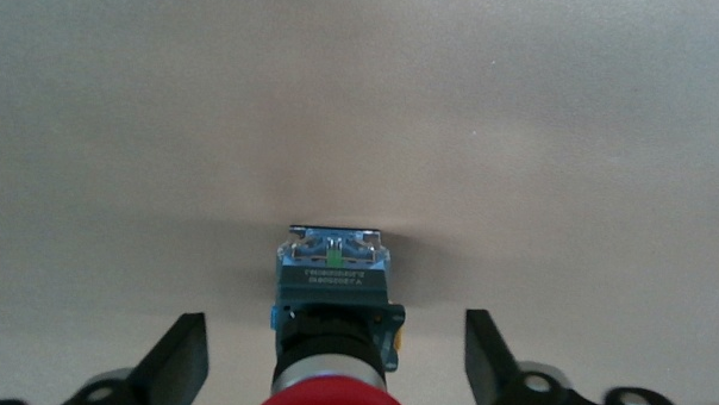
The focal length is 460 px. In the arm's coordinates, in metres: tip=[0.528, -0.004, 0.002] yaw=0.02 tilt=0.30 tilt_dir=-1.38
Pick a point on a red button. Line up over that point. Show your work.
Red button: pixel (322, 403)
Spot straight below the gripper: (337, 290)
Error right in the picture ≈ -0.003 m
Error up in the picture ≈ 0.018 m, after correcting for the viewing angle (in raw pixels, the point is below the landing spot)
Picture right, in the arm's axes = (cos(yaw), sin(yaw)) = (cos(0.02), sin(0.02)) = (1.000, 0.020)
Picture up, in the arm's axes = (-sin(yaw), cos(yaw)) = (-0.020, 1.000)
Move = error right × picture right + error up × picture up = -0.003 × (1.000, 0.020) + 0.018 × (-0.020, 1.000) = (-0.003, 0.018) m
Target = tip + move = (0.528, -0.004) + (-0.003, 0.018) = (0.525, 0.014) m
Distance to move = √((-0.003)² + 0.018²) = 0.018 m
Lined up before moving (within 0.02 m)? 0.018 < 0.02, so yes
